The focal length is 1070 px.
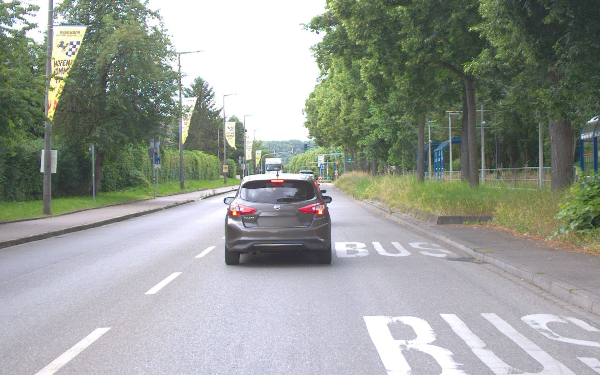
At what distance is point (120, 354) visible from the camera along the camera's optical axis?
9.02 metres

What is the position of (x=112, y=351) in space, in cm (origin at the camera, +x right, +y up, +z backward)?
(-160, -144, -927)

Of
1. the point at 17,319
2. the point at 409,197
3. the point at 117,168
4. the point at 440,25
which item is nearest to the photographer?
the point at 17,319

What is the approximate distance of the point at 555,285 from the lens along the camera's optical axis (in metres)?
13.8

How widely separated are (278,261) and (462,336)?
338 inches

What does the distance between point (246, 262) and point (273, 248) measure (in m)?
1.28

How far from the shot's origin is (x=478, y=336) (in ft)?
32.9

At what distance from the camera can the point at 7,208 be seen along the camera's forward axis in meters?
38.8

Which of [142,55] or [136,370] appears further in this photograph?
[142,55]

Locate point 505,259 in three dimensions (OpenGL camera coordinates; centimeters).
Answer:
(338, -123, -1745)

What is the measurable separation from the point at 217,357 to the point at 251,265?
8.72m

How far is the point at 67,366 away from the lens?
8595mm

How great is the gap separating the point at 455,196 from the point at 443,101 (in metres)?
11.6

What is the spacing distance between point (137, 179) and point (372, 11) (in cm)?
4854

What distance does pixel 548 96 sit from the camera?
992 inches

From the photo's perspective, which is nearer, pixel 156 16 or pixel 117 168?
pixel 156 16

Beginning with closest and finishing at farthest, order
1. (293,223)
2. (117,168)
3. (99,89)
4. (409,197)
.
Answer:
(293,223) → (409,197) → (99,89) → (117,168)

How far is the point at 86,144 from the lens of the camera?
2280 inches

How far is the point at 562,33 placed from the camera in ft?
71.3

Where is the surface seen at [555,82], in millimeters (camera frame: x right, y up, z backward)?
(6076, 2373, -25228)

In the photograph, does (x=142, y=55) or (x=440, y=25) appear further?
(x=142, y=55)

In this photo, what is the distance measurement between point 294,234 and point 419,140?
41.3 meters

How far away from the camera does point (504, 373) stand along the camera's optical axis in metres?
8.18
